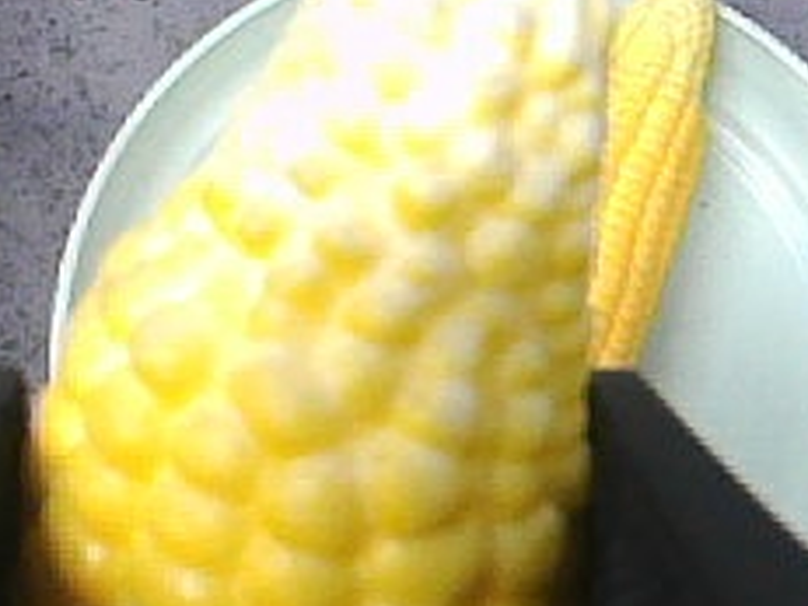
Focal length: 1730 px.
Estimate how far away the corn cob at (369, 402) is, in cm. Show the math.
Actual size ≈ 3.2 cm
Endpoints: (63, 363), (583, 430)
Apparent size = √((583 - 63)² + (430 - 363)²) = 524 px
Depth = focal length · actual size / apparent size = 1730 · 3.2 / 524 = 10.6 cm
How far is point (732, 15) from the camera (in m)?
0.386
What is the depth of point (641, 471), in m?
0.101
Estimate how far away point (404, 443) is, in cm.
10.0
